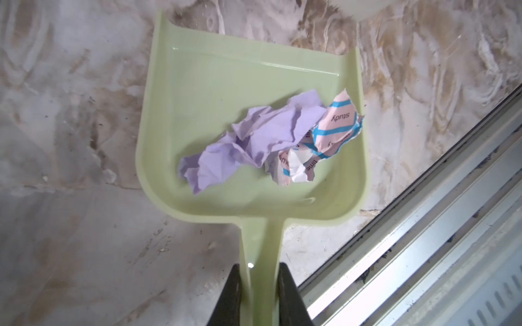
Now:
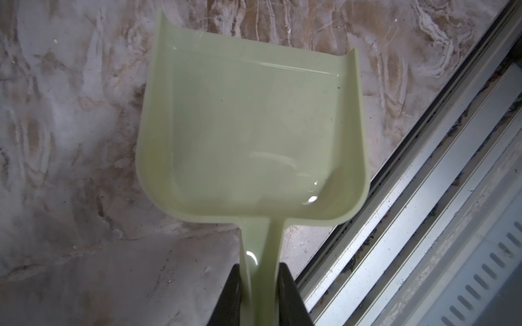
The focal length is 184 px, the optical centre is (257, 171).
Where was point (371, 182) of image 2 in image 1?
[403, 193]
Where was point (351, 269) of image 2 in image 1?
[363, 280]
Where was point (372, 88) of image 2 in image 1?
[425, 96]
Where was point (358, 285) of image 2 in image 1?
[369, 299]
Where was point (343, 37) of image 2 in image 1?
[409, 35]
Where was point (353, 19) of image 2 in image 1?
[422, 20]
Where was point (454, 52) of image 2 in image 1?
[502, 87]
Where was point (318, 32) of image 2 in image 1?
[388, 20]
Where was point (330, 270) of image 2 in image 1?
[345, 276]
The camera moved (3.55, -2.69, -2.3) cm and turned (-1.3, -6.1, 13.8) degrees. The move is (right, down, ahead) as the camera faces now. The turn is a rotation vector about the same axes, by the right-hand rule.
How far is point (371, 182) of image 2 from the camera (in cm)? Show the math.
In image 1: (403, 193)
Lens distortion: small
Without the rotation = (403, 193) rotated by (1.3, 6.1, -13.8) degrees = (438, 149)
Shift in x = 438 − 371 = 67 px
Pixels from centre = 438 − 257 = 181 px
Depth = (focal length × move right − pixels from centre × move ahead) ÷ shift = (184 × 3.55 − 181 × (-2.3)) ÷ 67 = (653.2 − (-416.3)) ÷ 67 = 1069.5 ÷ 67 = 16.0 cm
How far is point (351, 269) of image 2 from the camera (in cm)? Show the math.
In image 1: (363, 280)
Lens distortion: small, but non-square pixels can throw off triangulation
Estimated depth ≈ 15.8 cm
